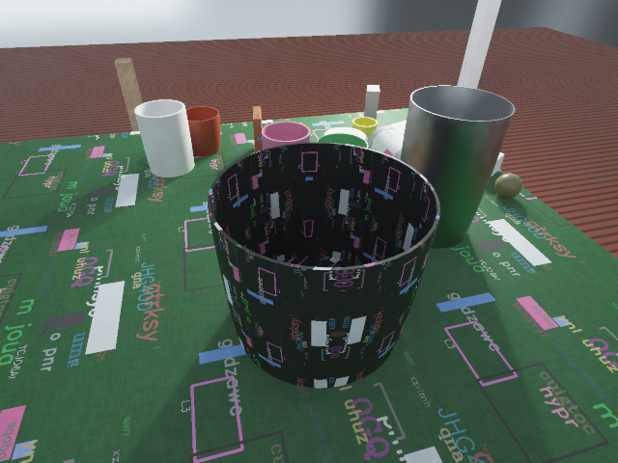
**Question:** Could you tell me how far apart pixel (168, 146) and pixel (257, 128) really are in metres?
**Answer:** 0.15

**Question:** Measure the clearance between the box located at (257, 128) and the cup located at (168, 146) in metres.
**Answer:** 0.11

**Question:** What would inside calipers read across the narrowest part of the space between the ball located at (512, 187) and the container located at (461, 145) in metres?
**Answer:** 0.09

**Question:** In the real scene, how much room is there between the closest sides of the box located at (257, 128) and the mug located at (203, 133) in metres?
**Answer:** 0.06

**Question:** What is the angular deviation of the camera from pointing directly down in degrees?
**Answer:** 52

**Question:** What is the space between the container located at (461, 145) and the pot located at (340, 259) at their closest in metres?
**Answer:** 0.08

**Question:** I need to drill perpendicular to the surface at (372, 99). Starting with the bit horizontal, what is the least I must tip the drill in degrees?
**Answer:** 0

